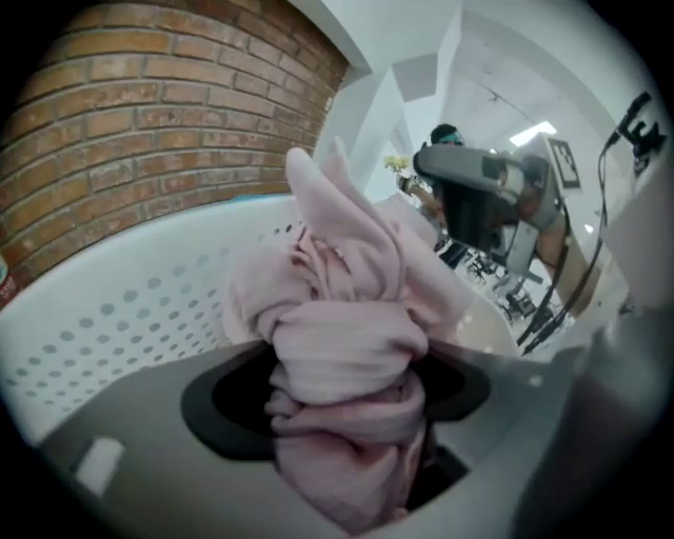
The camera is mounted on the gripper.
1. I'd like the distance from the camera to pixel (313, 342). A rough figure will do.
6 cm
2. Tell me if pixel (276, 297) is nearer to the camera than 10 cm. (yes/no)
yes
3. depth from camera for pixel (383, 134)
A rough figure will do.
75 cm
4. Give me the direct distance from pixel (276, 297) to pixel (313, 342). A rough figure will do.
3 cm
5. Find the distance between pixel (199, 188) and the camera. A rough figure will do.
37 cm
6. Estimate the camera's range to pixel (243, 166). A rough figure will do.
46 cm
